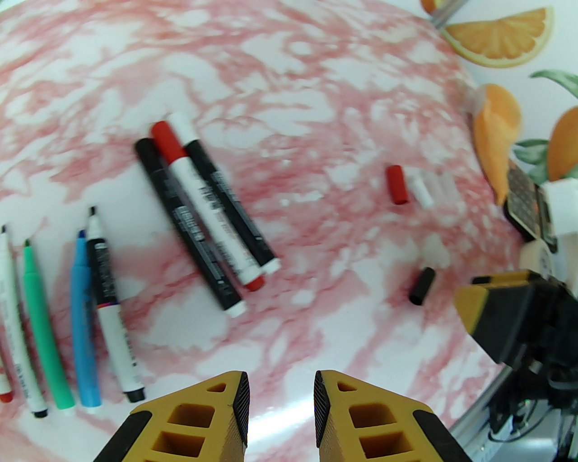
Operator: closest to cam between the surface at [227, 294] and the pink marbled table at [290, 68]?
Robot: Going with the surface at [227, 294].
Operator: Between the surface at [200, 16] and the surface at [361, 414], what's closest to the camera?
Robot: The surface at [361, 414].
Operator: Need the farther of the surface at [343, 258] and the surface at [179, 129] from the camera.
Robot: The surface at [343, 258] is the farther one.
